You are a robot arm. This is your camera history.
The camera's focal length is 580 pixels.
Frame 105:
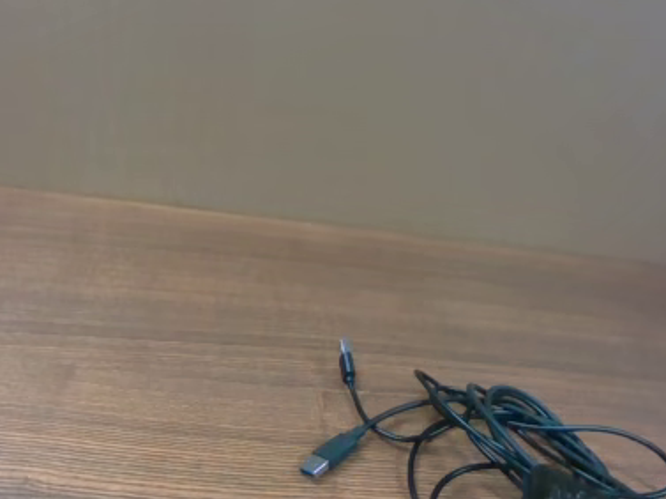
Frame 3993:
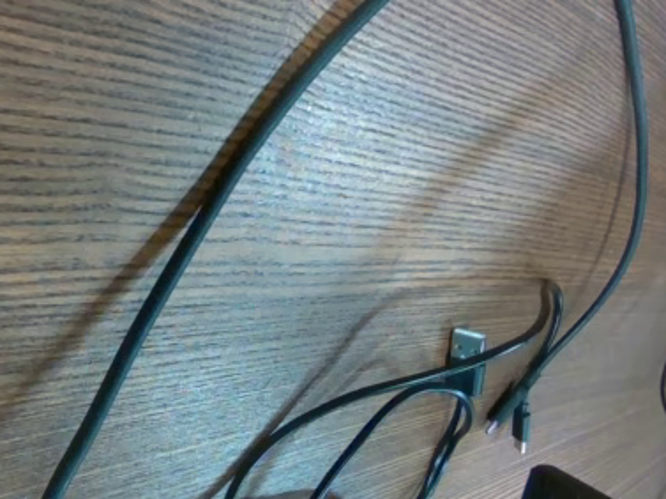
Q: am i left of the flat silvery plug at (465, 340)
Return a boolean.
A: true
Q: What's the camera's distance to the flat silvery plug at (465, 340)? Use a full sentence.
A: The scene depth at the flat silvery plug at (465, 340) is 23.5cm.
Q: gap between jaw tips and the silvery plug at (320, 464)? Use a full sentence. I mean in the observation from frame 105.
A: The distance from the fingertips to the silvery plug at (320, 464) is 23.8cm.
